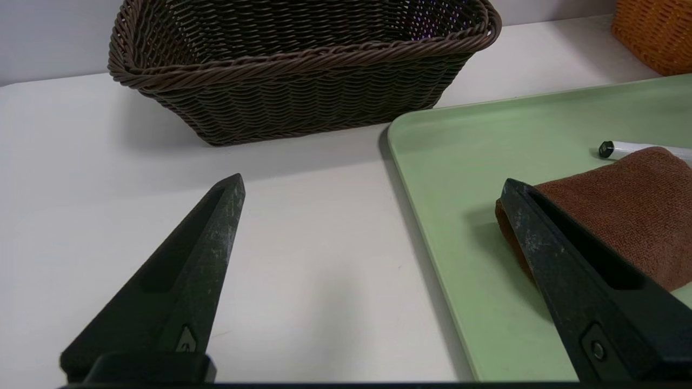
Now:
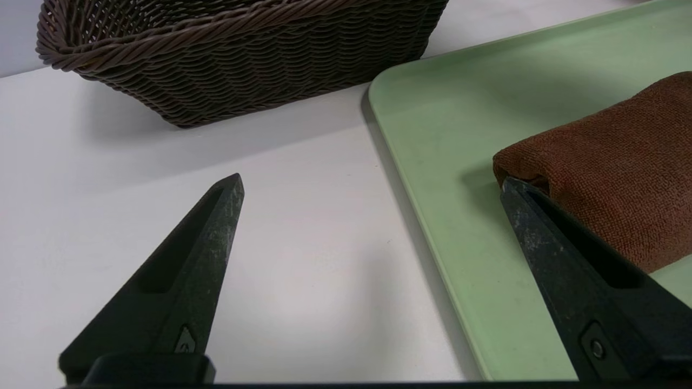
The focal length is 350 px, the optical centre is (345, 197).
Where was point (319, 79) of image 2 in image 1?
[344, 116]
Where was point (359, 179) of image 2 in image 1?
[375, 208]
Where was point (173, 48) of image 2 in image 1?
[231, 79]
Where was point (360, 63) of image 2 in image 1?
[382, 106]
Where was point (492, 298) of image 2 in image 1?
[489, 324]
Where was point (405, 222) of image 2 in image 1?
[414, 251]
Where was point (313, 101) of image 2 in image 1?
[335, 134]
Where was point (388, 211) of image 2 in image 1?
[400, 239]
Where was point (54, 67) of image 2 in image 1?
[122, 84]
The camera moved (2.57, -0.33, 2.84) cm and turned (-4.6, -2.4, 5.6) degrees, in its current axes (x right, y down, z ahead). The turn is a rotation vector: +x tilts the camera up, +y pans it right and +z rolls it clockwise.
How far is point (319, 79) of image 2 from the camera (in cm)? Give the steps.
Same point in image 1: (344, 116)
Lens distortion: small
Corrected for the turn = (344, 116) rotated by (4.6, 2.4, -5.6) degrees = (349, 86)
Parallax in x = 349 − 319 = 30 px
Pixels from centre = 349 − 345 = 4 px
Depth = (focal length × move right − pixels from centre × move ahead) / parallax = (350 × 2.57 − 4 × 2.84) / 30 = (899.5 − 11.36) / 30 = 888.14 / 30 = 29.6 cm
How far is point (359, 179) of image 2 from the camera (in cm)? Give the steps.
Same point in image 1: (375, 208)
Lens distortion: small
Corrected for the turn = (375, 208) rotated by (4.6, 2.4, -5.6) degrees = (389, 176)
Parallax in x = 389 − 359 = 30 px
Pixels from centre = 389 − 345 = 44 px
Depth = (focal length × move right − pixels from centre × move ahead) / parallax = (350 × 2.57 − 44 × 2.84) / 30 = (899.5 − 124.96) / 30 = 774.54 / 30 = 25.8 cm
